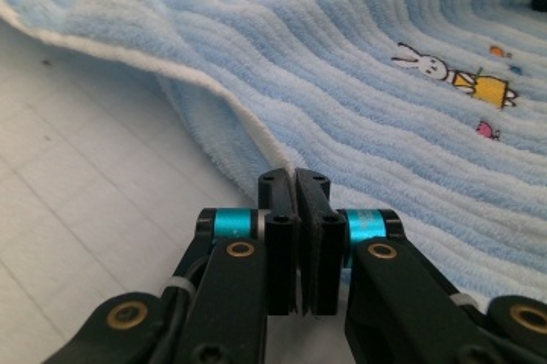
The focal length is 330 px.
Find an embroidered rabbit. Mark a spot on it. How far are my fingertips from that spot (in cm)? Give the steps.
Where the fingertips would meet: at (286, 203), depth ~ 11.4 cm
Embroidered rabbit: at (485, 87), depth ~ 16.0 cm
Ahead = object depth - fingertip depth = 16.0 - 11.4 = 4.6 cm
Right of the fingertips ~ 10.2 cm
Down from the fingertips ~ -5.4 cm
Distance = sqrt(ahead**2 + right**2 + down**2) = sqrt(4.6**2 + 10.2**2 + (-5.4)**2) = 12.4 cm
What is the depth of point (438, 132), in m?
0.141
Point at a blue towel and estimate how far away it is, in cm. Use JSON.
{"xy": [409, 96], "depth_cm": 15.1}
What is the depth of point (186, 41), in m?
0.134
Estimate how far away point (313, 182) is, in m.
0.093
